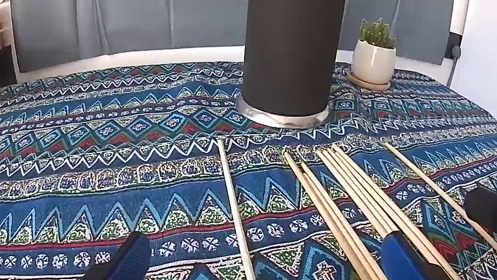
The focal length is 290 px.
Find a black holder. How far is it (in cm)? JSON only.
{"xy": [293, 46], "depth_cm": 27.1}
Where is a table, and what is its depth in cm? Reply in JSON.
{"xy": [32, 148], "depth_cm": 23.4}
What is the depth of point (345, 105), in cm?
36.5
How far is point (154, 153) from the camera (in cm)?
25.2
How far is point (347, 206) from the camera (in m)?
0.213
